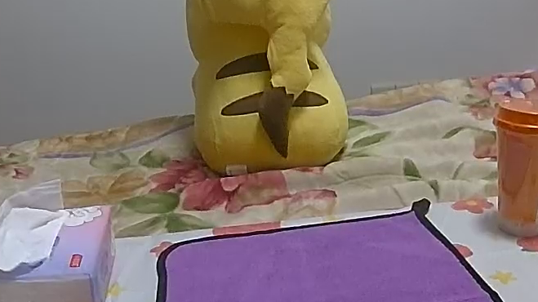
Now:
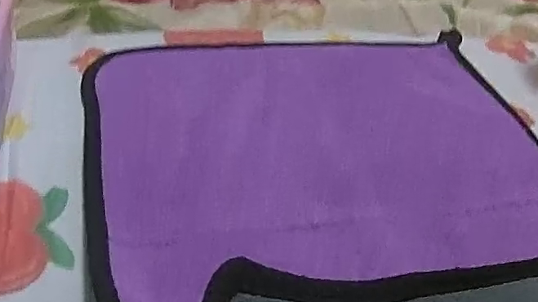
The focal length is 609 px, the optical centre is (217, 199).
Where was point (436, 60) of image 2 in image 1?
[403, 224]
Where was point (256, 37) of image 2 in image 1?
[275, 226]
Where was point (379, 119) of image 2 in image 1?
[348, 268]
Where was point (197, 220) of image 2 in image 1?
out of view
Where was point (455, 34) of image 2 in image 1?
[425, 202]
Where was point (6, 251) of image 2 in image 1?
out of view
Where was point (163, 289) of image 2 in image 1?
out of view
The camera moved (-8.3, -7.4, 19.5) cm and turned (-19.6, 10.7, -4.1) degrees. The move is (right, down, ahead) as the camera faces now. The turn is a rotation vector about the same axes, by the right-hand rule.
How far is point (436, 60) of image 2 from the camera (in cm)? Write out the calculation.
Same point in image 1: (403, 224)
Lens distortion: too large to triangulate
Estimated depth ≈ 44.4 cm
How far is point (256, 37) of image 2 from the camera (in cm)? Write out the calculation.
Same point in image 1: (275, 226)
Lens distortion: small
Corrected for the turn = (275, 226) rotated by (19.6, -10.7, 4.1) degrees = (166, 12)
Disparity in x = 166 − 256 = -90 px
Pixels from centre = 166 − 217 = -51 px
Depth = (focal length × move right − pixels from centre × move ahead) ÷ disparity = (609 × (-8.3) − (-51) × 19.5) ÷ (-90) = (-5054.7 − (-994.5)) ÷ (-90) = -4060.2 ÷ (-90) = 45.1 cm
